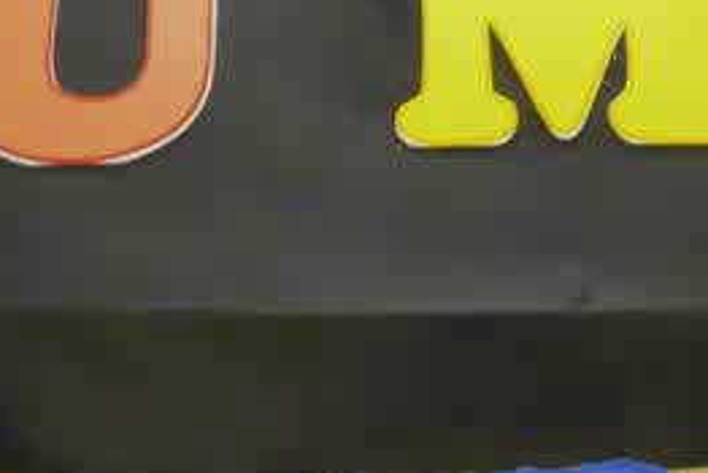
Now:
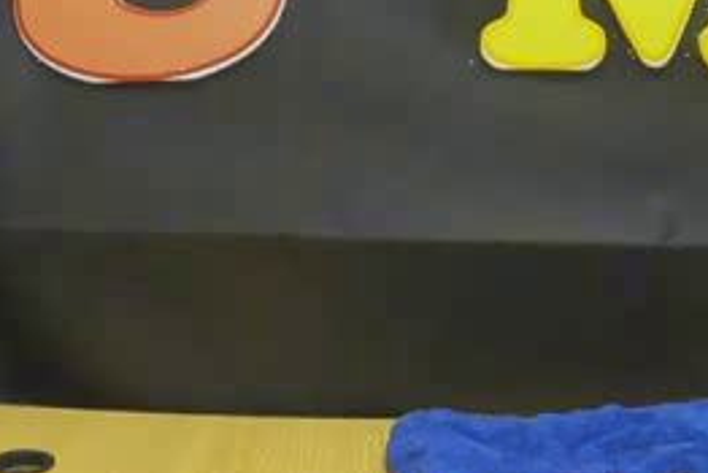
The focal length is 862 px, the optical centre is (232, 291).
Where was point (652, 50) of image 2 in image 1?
[563, 122]
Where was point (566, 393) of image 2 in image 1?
[486, 455]
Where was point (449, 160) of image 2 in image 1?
[366, 234]
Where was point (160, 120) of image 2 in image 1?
[94, 201]
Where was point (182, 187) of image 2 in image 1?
[112, 263]
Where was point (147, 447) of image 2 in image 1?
out of view
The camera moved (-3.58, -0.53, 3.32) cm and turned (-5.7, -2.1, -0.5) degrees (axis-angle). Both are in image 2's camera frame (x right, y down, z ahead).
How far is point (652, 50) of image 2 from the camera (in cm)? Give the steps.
Same point in image 1: (563, 122)
Lens distortion: too large to triangulate
Estimated depth ≈ 62.6 cm
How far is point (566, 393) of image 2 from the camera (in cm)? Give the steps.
Same point in image 1: (486, 455)
Lens distortion: too large to triangulate
Estimated depth ≈ 68.4 cm
